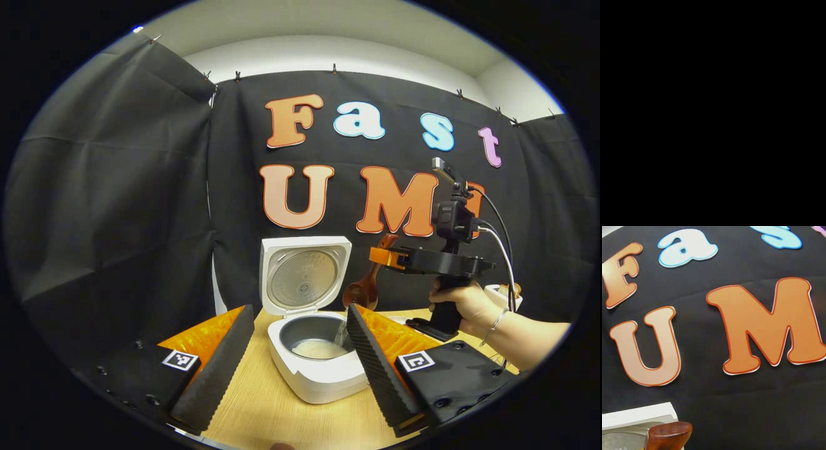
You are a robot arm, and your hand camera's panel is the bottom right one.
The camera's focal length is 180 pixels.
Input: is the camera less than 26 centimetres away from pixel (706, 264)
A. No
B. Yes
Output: A
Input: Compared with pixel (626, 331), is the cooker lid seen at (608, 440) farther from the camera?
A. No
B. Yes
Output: A
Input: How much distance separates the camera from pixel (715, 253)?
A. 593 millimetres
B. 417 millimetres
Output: A
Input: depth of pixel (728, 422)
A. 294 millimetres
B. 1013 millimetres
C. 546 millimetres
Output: C
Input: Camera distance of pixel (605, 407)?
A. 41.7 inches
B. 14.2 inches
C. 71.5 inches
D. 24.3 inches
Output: D
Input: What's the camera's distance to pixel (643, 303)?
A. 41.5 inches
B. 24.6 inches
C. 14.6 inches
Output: B
